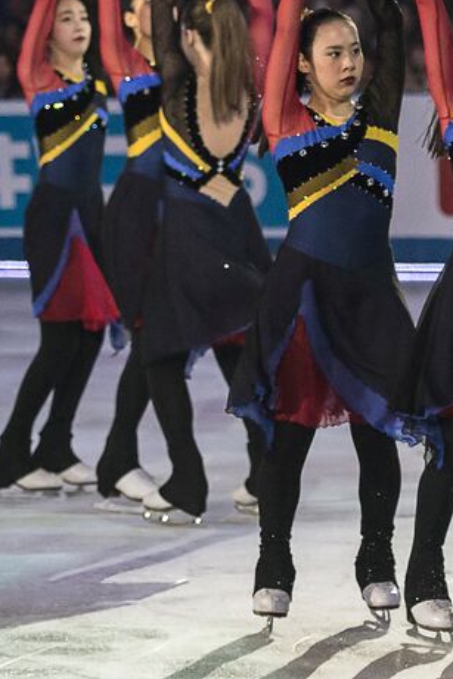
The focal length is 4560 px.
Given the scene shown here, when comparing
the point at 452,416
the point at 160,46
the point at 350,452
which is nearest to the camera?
the point at 452,416

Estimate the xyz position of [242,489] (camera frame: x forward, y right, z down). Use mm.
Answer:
(12995, 46, 427)

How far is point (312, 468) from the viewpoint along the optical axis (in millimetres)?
14241

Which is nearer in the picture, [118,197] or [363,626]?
[363,626]

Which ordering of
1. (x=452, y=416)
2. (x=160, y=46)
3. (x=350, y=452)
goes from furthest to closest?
(x=350, y=452), (x=160, y=46), (x=452, y=416)

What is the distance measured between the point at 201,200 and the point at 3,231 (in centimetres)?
1538

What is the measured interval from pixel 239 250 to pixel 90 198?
1336mm

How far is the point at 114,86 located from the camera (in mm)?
13255

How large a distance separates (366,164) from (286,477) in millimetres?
711

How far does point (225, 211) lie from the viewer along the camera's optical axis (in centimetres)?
1241

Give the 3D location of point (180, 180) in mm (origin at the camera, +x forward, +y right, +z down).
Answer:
(12335, -124, -430)

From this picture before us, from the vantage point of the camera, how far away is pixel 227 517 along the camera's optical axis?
41.7 feet

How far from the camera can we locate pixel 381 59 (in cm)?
987

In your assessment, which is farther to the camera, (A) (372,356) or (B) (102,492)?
(B) (102,492)

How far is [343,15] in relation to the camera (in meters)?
10.1

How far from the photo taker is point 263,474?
10.1 meters

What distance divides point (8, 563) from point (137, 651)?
1979 millimetres

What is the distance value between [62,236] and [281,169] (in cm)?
351

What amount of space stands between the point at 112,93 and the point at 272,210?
13217 millimetres

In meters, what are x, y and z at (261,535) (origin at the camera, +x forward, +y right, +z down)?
(9.87, 0.08, 0.42)

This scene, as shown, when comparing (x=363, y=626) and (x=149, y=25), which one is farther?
(x=149, y=25)

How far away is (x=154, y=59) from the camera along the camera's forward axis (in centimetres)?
1282

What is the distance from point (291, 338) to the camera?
10.0m
